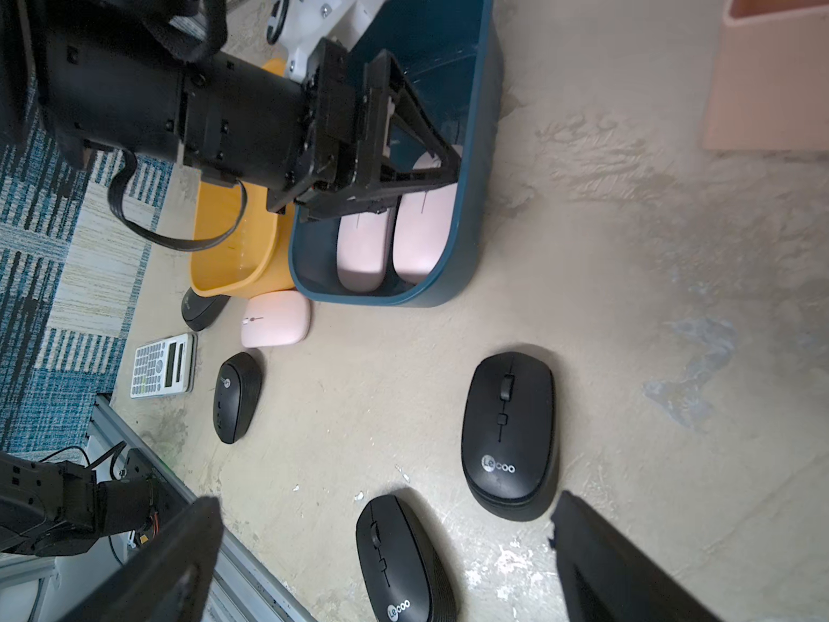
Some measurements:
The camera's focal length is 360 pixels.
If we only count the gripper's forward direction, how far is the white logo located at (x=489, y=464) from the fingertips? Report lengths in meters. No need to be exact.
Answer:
0.10 m more.
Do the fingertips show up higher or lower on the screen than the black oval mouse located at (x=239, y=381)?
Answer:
In the photo, the fingertips appear lower than the black oval mouse located at (x=239, y=381).
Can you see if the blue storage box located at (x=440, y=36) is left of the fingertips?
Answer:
no
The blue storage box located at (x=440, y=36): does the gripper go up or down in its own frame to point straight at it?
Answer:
In the gripper's frame, the vertical direction toward the blue storage box located at (x=440, y=36) is up.
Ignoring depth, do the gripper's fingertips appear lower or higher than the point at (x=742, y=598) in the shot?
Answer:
The gripper's fingertips are higher in the shot.
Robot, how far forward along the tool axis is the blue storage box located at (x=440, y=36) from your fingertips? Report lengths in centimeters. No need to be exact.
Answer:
The blue storage box located at (x=440, y=36) is 33 cm ahead.
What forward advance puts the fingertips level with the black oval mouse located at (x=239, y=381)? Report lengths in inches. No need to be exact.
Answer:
11 in.
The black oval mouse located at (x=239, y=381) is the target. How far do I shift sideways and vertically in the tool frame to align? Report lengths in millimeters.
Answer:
To center the black oval mouse located at (x=239, y=381) on the tool axis, the gripper moves 165 mm left and 148 mm down.
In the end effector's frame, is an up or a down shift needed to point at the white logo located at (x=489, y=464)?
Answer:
In the tool frame, the vertical direction toward the white logo located at (x=489, y=464) is down.
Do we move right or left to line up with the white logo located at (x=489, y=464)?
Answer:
From what I can see, right.
